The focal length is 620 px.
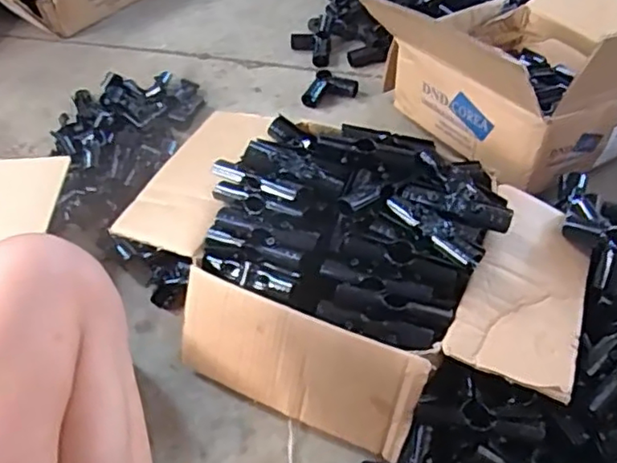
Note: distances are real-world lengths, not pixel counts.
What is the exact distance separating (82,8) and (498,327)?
1.093 m

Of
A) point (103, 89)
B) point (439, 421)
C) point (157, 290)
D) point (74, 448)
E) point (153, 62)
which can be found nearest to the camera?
point (74, 448)

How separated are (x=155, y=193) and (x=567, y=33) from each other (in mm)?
799

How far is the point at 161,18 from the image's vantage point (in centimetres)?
133.2

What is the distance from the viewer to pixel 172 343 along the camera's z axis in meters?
0.841

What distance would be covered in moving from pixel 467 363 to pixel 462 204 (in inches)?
7.49

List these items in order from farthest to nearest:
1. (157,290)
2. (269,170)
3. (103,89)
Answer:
(103,89)
(157,290)
(269,170)

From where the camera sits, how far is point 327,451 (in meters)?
0.753

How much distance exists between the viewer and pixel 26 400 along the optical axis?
0.470m

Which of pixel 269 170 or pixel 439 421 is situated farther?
pixel 269 170

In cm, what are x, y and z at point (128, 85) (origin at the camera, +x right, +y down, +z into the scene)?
(-32.8, -26.7, 112.1)

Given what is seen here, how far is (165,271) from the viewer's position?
0.903 metres

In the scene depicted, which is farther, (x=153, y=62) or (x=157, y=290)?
(x=153, y=62)

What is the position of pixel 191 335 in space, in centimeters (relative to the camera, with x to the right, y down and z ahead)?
(-14.3, 12.8, 77.5)

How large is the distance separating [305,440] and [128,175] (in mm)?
491

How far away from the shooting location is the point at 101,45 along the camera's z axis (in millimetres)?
1295

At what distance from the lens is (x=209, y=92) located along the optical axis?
117.5cm

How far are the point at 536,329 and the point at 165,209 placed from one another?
0.482 m

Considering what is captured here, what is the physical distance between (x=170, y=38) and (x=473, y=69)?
645 mm

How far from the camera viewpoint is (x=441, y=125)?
0.989 metres

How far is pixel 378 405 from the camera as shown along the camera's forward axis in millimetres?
691

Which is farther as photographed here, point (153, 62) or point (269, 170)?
point (153, 62)

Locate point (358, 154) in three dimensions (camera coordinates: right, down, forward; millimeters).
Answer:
(66, -102, 804)
